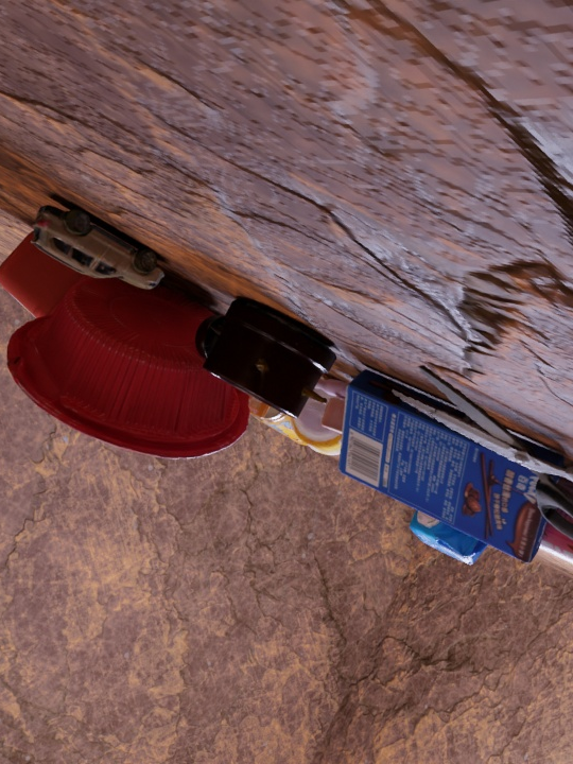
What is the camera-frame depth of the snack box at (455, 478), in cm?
67.9
